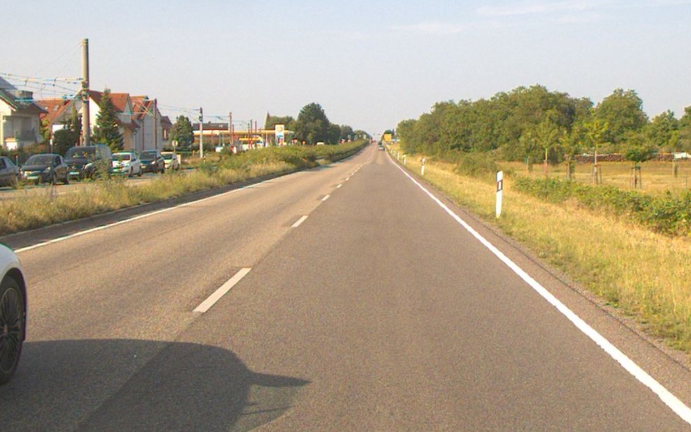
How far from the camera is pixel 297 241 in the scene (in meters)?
20.6

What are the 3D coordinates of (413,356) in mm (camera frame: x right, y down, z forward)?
(534, 1053, 8957)

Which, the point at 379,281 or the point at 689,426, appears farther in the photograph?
the point at 379,281

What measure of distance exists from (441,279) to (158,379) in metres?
7.18

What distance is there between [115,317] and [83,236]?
10717 millimetres

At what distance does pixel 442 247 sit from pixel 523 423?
13038 mm

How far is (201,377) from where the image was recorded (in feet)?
26.4

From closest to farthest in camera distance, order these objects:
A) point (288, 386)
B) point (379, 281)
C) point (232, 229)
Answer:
1. point (288, 386)
2. point (379, 281)
3. point (232, 229)

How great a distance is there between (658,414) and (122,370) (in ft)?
12.3

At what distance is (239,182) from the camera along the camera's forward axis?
47.7 metres

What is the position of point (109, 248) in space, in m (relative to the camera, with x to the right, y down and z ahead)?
(-3.87, 0.50, 18.80)

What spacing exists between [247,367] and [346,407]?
4.57 ft

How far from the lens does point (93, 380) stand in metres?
7.93

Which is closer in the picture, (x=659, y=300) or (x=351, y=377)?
(x=351, y=377)

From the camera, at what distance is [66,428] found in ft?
21.8

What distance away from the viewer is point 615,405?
7.16 meters

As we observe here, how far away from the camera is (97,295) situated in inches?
495

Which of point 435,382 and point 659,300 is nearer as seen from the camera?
point 435,382

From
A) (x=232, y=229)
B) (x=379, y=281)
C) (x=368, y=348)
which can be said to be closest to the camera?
(x=368, y=348)

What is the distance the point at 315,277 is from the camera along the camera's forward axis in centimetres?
1468

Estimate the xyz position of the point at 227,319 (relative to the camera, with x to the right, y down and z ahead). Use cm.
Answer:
(-112, 93, 1090)

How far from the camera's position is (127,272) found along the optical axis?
593 inches

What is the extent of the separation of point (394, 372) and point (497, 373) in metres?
0.75
